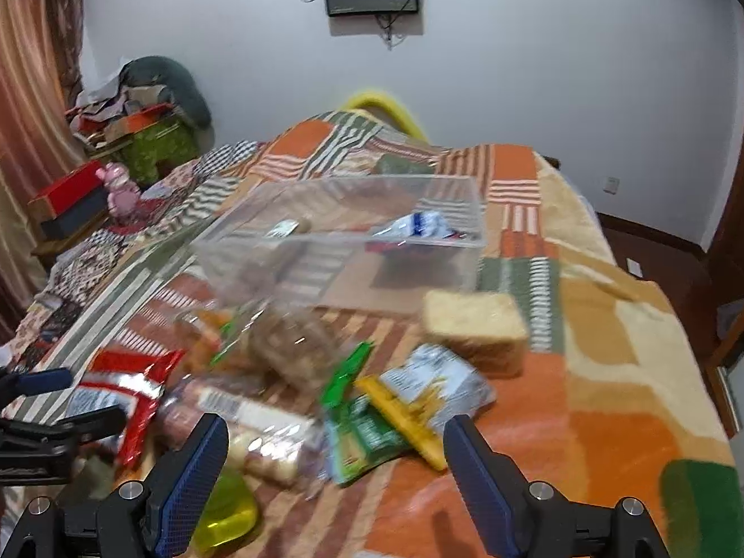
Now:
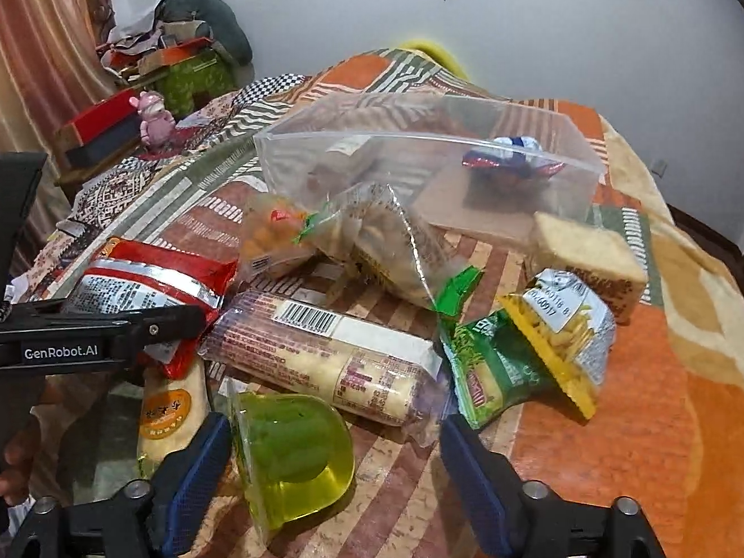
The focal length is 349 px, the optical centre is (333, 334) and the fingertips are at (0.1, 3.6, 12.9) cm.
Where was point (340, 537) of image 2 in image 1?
out of view
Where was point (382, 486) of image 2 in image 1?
[282, 524]
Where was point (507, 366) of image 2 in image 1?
[369, 434]
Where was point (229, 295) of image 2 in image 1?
[169, 385]
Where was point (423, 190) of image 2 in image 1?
[338, 275]
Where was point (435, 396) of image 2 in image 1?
[316, 461]
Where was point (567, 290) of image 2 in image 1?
[425, 366]
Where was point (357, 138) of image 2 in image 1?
[283, 228]
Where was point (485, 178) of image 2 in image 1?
[393, 257]
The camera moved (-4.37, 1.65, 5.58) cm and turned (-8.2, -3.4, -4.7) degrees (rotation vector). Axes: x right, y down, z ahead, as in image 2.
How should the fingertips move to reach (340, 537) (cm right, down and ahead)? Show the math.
Match in image 1: out of view, so can't triangulate
Depth by eye ≈ 11.1 cm
Right of the camera ≈ 0.3 cm
Down from the camera ≈ 7.4 cm
From the fingertips = (right, down, depth) - fingertips = (0.3, 7.4, 11.1) - (0.1, 3.6, 12.9) = (0.2, 3.8, -1.8) cm
Between the fingers? no
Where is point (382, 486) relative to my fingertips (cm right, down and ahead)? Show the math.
Match in image 1: (282, 524)
Lens distortion: too large to triangulate
Depth by eye ≈ 12.3 cm
Right of the camera ≈ 1.9 cm
Down from the camera ≈ 5.8 cm
From the fingertips = (right, down, depth) - fingertips = (1.9, 5.8, 12.3) - (0.1, 3.6, 12.9) = (1.8, 2.2, -0.6) cm
Between the fingers? no
